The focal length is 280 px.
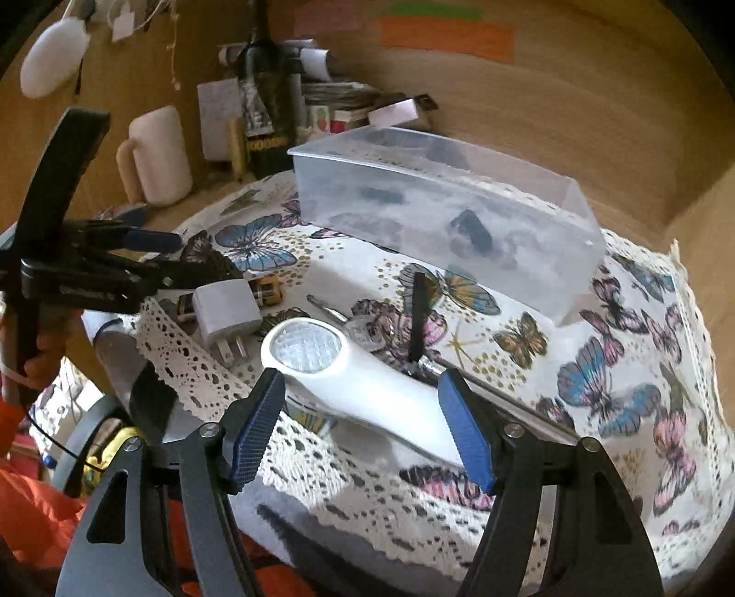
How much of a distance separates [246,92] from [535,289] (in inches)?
15.52

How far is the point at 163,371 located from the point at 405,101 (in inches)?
16.08

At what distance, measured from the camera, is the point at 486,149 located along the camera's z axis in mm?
258

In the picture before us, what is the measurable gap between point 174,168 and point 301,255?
11.27 inches

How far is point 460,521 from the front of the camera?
0.303ft

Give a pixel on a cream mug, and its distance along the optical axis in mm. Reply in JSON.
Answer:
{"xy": [156, 156], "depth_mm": 282}

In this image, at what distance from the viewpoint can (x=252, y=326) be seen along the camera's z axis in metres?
0.157

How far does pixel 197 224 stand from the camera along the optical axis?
0.262 metres

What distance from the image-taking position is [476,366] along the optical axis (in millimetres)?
157

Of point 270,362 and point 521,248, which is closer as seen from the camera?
point 270,362

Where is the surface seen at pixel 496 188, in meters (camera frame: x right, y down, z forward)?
(0.182, -0.157, 0.327)

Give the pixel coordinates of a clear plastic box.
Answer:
(441,216)

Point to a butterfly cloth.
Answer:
(611, 368)

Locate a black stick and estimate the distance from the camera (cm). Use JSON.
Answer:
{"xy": [418, 317], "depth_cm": 18.3}

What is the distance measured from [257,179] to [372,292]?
0.976 ft

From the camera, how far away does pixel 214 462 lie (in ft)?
0.202

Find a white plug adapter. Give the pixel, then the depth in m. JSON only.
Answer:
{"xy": [225, 312], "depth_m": 0.143}

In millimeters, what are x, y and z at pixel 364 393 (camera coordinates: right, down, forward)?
(1, 37, 116)

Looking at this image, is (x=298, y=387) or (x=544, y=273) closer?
(x=298, y=387)

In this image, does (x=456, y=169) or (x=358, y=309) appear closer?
(x=358, y=309)

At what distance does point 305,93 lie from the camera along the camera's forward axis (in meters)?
0.310

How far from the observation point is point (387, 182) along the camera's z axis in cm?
19.1

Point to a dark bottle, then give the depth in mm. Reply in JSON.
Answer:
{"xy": [267, 115], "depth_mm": 299}
